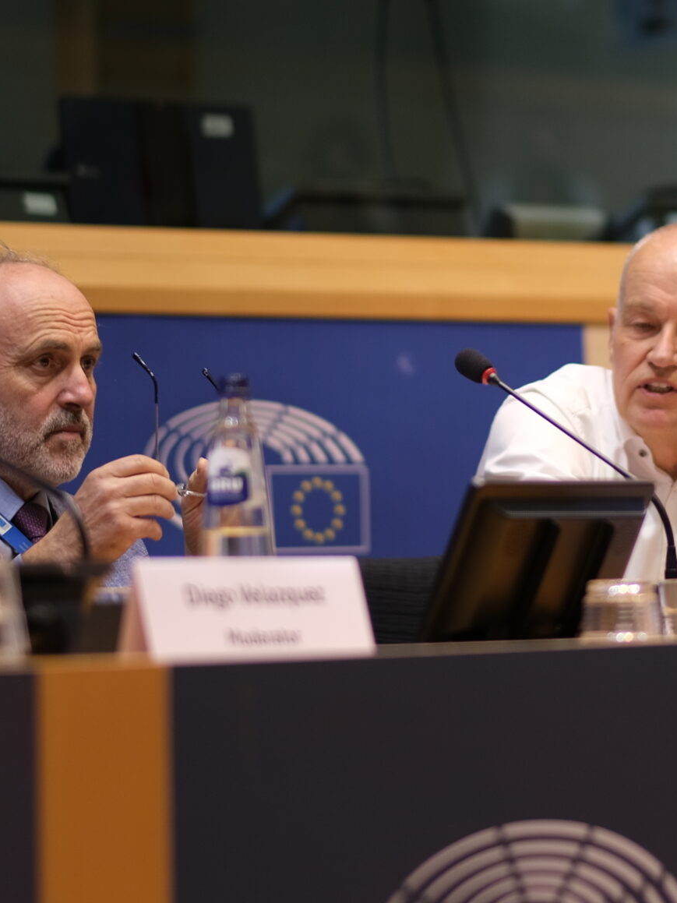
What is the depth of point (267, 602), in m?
3.841
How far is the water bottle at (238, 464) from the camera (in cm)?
401.8
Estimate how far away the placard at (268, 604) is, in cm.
386.4
